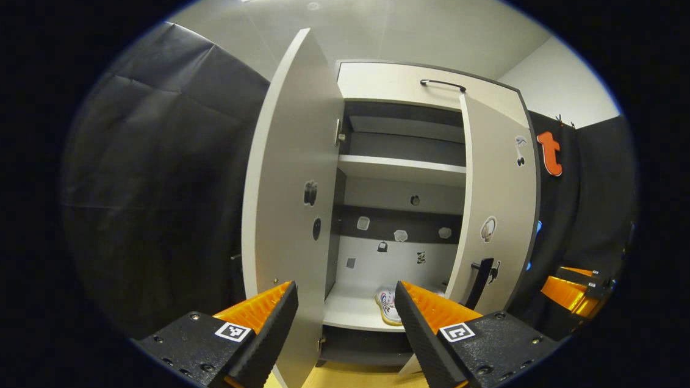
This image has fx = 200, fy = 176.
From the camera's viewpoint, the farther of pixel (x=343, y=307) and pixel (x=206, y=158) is pixel (x=206, y=158).
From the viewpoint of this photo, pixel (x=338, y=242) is 636 millimeters away.
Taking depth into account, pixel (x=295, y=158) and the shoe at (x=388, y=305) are 466 millimeters apart.
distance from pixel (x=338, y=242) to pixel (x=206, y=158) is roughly 562 millimeters
